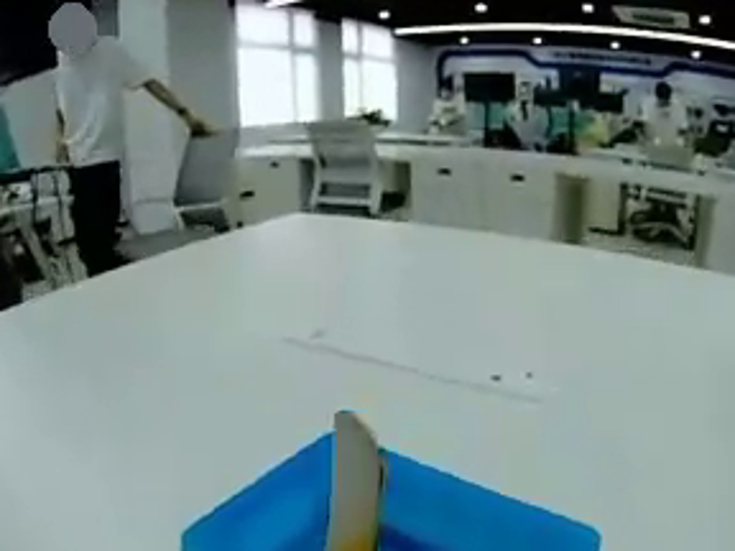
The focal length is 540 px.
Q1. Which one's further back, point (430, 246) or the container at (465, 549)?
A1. point (430, 246)

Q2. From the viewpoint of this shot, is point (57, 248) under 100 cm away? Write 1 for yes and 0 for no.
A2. 0

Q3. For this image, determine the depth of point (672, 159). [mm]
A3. around 3609 mm

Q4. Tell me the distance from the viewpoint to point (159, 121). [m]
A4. around 3.510 m

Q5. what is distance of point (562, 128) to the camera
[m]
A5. around 4.782 m

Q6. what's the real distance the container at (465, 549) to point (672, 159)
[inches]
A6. around 165.1 in

